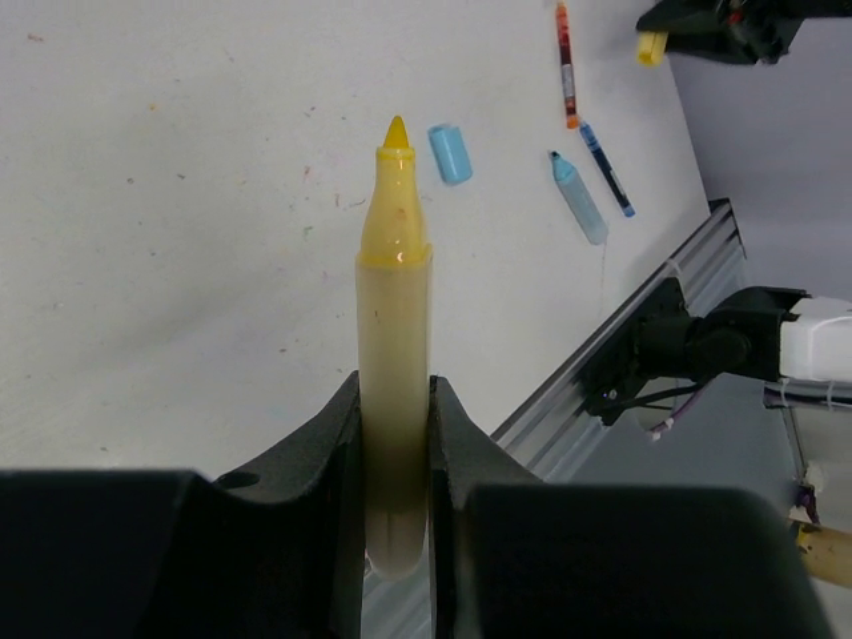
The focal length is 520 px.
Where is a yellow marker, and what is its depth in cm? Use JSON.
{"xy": [394, 258], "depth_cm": 9.7}
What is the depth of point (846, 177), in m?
0.593
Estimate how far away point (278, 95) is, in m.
0.326
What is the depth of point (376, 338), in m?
0.103
